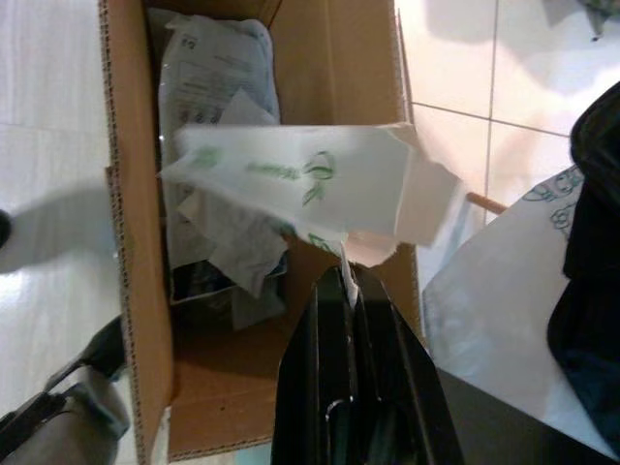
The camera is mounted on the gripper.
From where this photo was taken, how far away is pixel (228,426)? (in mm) 304 mm
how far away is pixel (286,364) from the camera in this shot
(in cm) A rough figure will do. 8 cm
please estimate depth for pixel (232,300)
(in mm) 519 mm
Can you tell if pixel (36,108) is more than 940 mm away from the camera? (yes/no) No
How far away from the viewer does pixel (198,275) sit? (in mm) 489 mm
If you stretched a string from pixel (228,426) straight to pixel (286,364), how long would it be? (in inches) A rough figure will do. 11 in
